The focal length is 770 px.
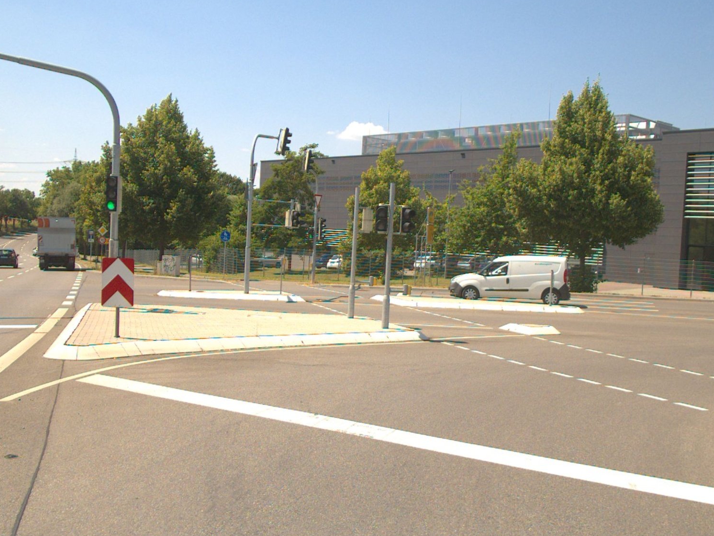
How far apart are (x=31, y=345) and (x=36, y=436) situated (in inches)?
252

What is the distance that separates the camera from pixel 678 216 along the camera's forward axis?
2379 inches

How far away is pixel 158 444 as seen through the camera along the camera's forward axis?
627 centimetres

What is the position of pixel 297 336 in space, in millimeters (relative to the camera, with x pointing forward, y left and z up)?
(14571, 1129, -1242)

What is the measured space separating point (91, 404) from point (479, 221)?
44055 mm

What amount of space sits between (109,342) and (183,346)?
1.14 m

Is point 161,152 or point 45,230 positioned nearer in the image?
point 161,152

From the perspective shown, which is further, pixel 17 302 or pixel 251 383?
pixel 17 302

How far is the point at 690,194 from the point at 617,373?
52.5 metres

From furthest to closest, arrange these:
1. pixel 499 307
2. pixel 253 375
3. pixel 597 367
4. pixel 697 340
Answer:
pixel 499 307 > pixel 697 340 > pixel 597 367 > pixel 253 375

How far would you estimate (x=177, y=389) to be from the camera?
885cm

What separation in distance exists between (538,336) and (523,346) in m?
2.60

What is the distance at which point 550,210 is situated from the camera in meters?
38.4

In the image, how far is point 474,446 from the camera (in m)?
6.82

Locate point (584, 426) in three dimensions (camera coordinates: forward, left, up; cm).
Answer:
(801, -233, -155)

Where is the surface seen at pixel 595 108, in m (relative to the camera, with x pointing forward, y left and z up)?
(38.53, -11.75, 7.48)

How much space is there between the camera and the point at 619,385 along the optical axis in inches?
454

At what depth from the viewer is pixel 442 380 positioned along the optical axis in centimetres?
1085

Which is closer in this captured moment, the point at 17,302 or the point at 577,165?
the point at 17,302

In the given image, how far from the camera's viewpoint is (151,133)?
50.4 metres

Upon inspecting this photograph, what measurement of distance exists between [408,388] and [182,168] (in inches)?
1733

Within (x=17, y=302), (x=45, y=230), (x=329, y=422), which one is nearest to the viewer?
(x=329, y=422)

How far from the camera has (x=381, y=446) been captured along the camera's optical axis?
21.8 feet
